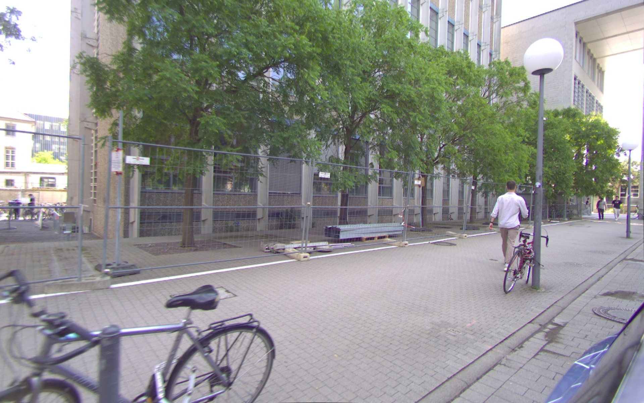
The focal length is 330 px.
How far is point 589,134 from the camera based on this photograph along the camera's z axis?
22.9 meters

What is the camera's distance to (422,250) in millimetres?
8447

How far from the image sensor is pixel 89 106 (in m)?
6.45

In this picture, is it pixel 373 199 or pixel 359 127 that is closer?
pixel 359 127

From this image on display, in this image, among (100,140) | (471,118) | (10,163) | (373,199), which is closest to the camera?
(100,140)

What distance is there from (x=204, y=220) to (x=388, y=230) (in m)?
7.83

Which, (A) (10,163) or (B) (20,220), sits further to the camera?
(A) (10,163)

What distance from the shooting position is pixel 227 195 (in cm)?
1476

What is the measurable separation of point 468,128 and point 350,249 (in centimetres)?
993

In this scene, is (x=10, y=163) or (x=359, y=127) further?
(x=10, y=163)

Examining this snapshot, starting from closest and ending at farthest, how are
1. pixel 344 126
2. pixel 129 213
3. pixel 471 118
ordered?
pixel 344 126 < pixel 129 213 < pixel 471 118

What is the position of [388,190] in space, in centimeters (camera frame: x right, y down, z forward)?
(496, -49, 2332)

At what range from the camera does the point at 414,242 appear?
9.63 metres

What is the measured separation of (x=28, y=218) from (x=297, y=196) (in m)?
18.7

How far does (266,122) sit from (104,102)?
11.3 feet

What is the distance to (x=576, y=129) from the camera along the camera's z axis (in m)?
23.6

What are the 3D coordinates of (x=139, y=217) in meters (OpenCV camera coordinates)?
(-6.69, 0.70, 12.52)

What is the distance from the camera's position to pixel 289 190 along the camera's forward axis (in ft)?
56.1

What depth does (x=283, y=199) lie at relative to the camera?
662 inches

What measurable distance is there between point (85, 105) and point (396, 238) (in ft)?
28.0

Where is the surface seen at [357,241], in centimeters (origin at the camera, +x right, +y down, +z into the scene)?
(114, 121, 953)

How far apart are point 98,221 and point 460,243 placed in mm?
15959

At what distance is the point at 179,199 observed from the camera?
13.4m
